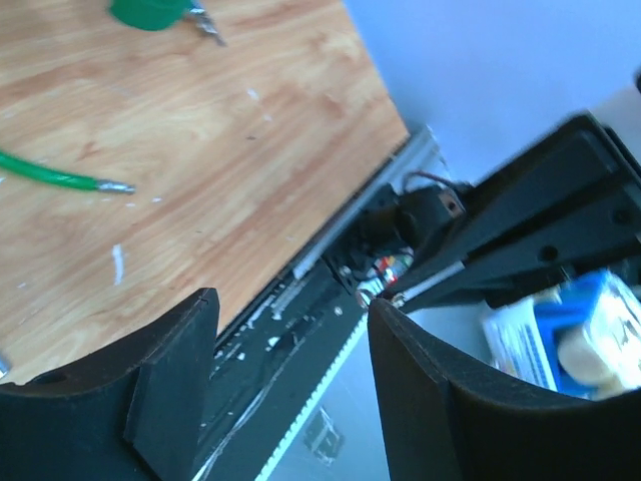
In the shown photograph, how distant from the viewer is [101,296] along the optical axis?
0.34 m

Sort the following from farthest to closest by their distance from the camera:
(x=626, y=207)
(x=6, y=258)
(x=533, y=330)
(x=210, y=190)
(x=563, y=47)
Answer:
(x=533, y=330) → (x=563, y=47) → (x=210, y=190) → (x=6, y=258) → (x=626, y=207)

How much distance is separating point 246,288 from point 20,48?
0.941 feet

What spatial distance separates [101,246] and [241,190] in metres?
0.17

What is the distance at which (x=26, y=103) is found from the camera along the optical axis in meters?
0.33

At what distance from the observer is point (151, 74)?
41.2 centimetres

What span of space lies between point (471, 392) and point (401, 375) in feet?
0.10

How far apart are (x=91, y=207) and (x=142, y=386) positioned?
1.057 ft

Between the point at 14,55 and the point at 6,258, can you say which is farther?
the point at 14,55

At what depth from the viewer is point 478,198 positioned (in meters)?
0.25

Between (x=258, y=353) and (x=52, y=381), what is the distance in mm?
392

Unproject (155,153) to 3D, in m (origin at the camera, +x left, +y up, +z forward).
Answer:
(0.156, 0.082, 0.400)

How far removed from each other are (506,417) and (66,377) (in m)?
0.07

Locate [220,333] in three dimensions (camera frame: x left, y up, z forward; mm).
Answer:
(98, -91, 417)

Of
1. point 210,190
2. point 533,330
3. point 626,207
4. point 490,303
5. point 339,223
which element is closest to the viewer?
point 626,207

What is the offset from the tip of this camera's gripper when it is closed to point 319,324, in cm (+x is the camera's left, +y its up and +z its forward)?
(-0.9, -7.9, 36.3)

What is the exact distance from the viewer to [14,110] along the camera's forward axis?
1.044 ft

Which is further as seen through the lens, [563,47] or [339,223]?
[563,47]

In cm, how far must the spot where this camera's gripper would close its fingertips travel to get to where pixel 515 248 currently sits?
12.0

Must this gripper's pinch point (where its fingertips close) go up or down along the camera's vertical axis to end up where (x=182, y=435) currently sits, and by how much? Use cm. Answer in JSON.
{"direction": "down", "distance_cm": 2.6}

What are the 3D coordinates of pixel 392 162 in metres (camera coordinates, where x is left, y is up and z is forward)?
(-0.113, 0.124, 0.702)

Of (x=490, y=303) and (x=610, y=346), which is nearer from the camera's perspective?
(x=490, y=303)

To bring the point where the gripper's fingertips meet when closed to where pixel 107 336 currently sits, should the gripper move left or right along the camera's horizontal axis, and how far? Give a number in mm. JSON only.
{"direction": "left", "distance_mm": 162}

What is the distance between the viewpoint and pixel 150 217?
1.261ft

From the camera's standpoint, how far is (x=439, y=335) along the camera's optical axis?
700 millimetres

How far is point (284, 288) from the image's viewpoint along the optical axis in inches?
19.17

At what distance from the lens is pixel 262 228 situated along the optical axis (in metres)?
0.48
